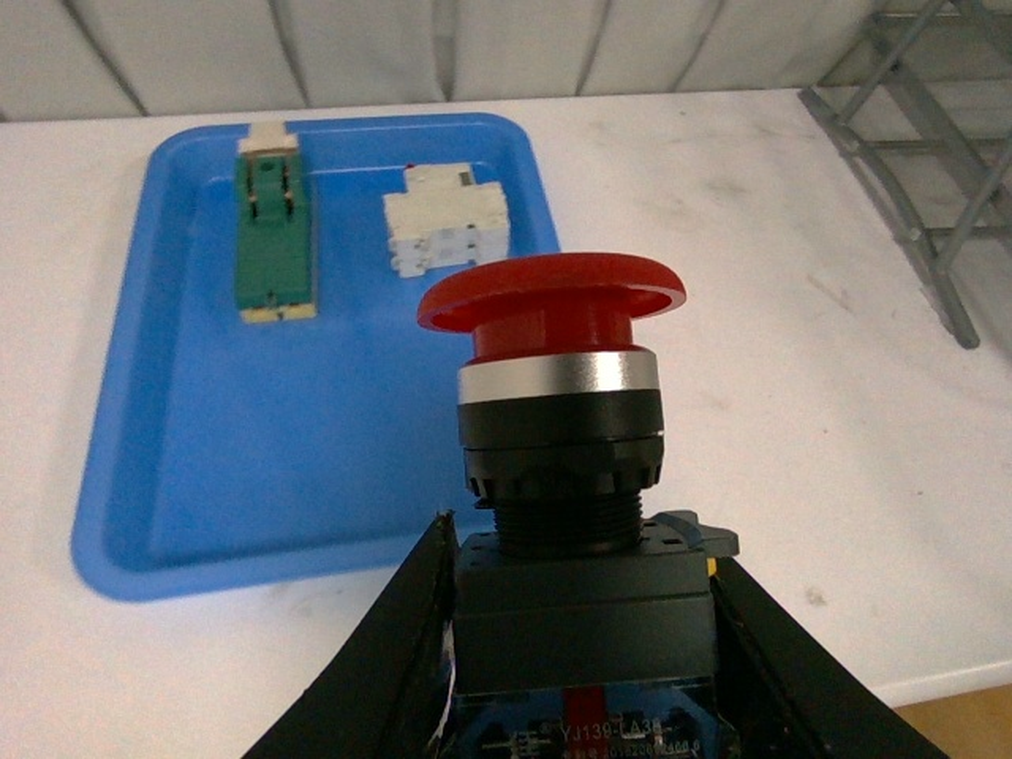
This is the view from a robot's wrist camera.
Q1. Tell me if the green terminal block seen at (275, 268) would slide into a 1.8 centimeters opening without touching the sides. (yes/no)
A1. no

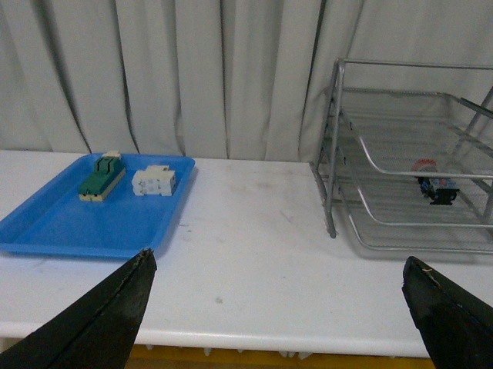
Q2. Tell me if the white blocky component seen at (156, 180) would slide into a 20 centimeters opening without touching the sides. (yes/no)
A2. yes

